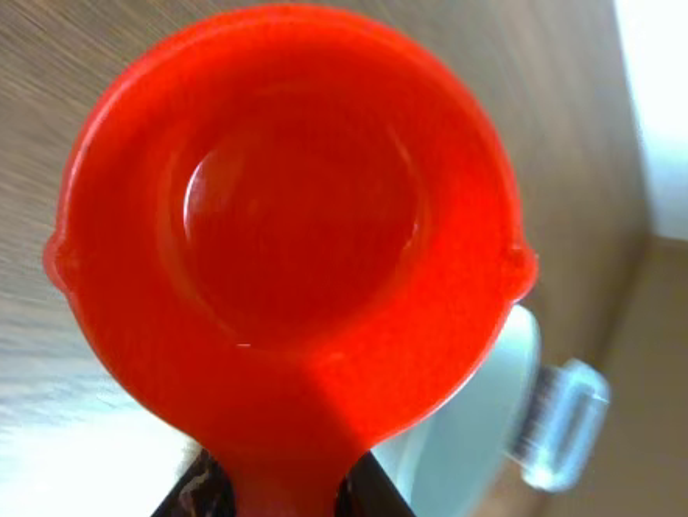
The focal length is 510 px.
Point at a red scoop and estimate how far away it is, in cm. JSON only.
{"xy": [290, 259], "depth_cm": 9.4}
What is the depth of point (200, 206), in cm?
9.2
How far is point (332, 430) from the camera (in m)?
0.082
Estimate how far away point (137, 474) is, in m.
0.206
